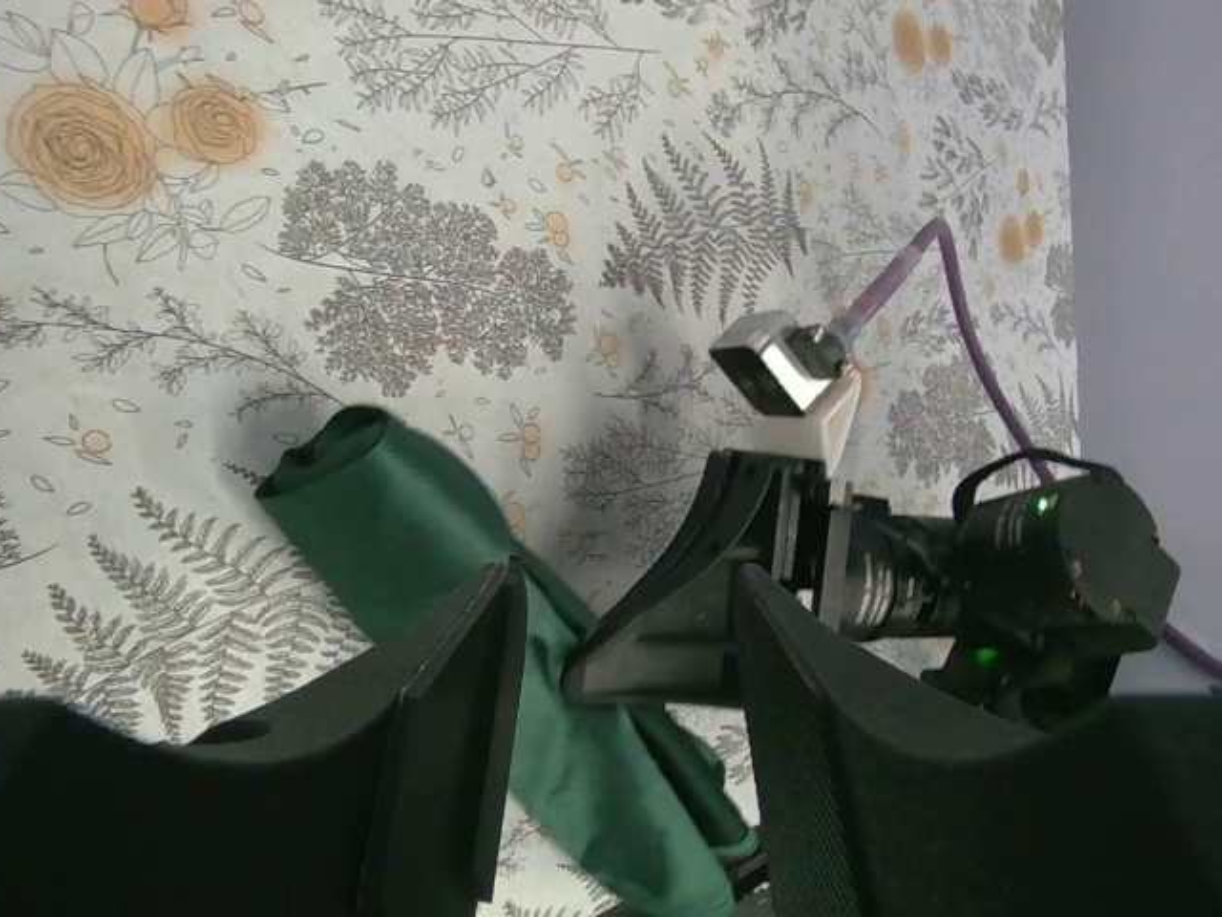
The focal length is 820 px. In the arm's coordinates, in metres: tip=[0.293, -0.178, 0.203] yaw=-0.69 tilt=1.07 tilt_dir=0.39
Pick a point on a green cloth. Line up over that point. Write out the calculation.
Green cloth: at (386, 514)
Going straight down, the gripper lands at: (318, 528)
Offset right in the picture ≈ 0.015 m
Offset up in the picture ≈ 0.005 m
Picture right, in the arm's axes = (cos(yaw), sin(yaw)) = (cos(-0.69), sin(-0.69)) = (0.771, -0.637)
Picture up, in the arm's axes = (-sin(yaw), cos(yaw)) = (0.637, 0.771)
Move = offset right × picture right + offset up × picture up = 0.015 × (0.771, -0.637) + 0.005 × (0.637, 0.771) = (0.015, -0.006) m
Target = tip + move = (0.293, -0.178) + (0.015, -0.006) = (0.308, -0.184) m
Distance to move = √(0.015² + (-0.006)²) = 0.016 m
Already lined up (within 0.02 m)? 0.016 < 0.02, so yes
